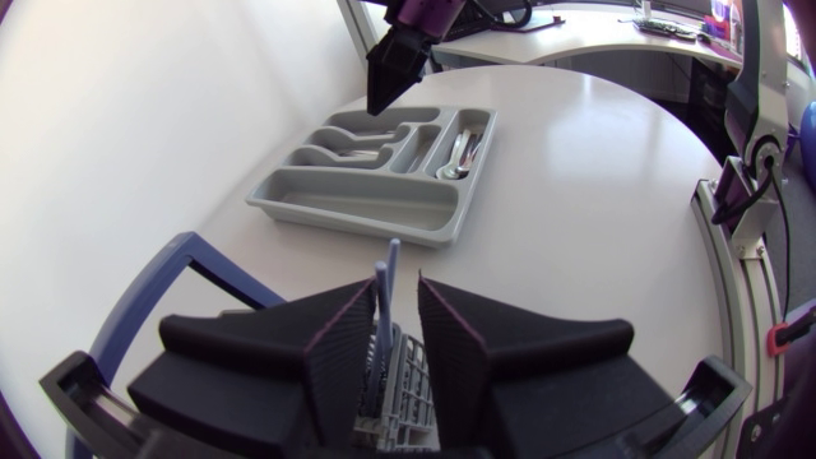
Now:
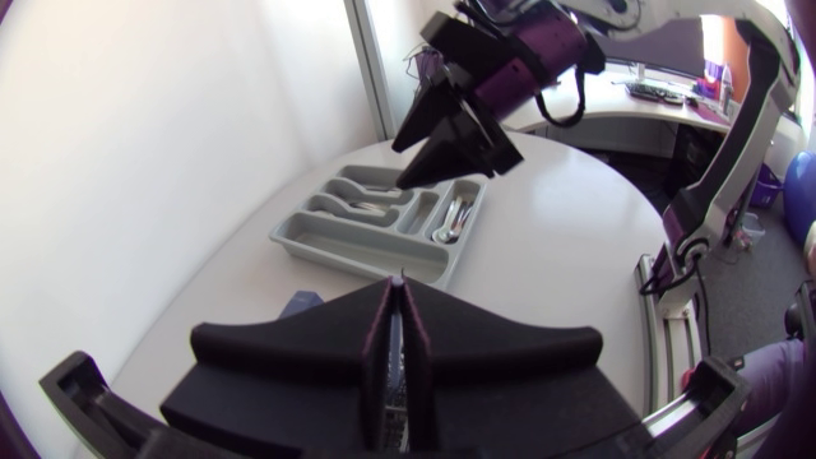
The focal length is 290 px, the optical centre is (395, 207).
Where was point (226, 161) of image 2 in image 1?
[205, 131]
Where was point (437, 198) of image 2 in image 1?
[439, 131]
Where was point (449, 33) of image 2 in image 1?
out of view
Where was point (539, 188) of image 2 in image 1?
[560, 114]
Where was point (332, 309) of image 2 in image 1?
on the gripper
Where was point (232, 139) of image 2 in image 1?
[210, 107]
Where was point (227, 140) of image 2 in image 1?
[204, 109]
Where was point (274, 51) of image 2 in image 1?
[249, 14]
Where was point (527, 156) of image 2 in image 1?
[539, 85]
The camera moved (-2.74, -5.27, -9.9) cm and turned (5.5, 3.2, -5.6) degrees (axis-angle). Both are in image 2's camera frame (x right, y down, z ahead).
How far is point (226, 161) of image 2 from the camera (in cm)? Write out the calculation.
In image 1: (205, 131)
Lens distortion: too large to triangulate
Depth by eye: about 66.0 cm
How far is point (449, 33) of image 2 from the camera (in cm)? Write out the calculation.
In image 1: out of view, so can't triangulate
Depth by eye: about 16.8 cm
